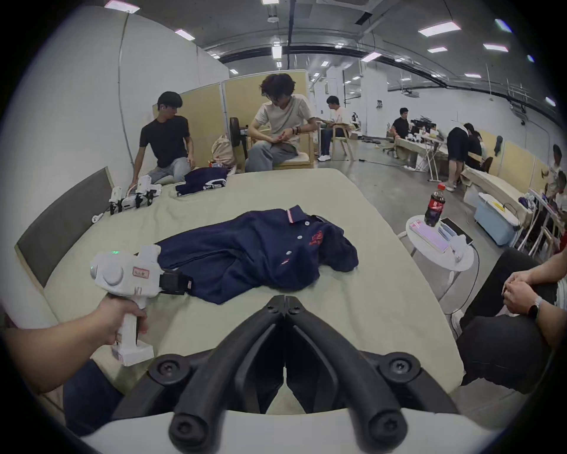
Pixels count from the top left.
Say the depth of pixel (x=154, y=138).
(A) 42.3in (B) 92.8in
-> (A) 42.3in
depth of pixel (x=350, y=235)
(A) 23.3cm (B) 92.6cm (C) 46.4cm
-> (C) 46.4cm
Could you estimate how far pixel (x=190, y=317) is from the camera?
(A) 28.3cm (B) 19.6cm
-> (A) 28.3cm
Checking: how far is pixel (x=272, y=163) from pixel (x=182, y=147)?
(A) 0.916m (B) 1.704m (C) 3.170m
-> (A) 0.916m
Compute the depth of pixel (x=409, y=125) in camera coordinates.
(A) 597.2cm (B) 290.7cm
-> (B) 290.7cm
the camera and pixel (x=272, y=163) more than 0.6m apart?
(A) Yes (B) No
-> (A) Yes
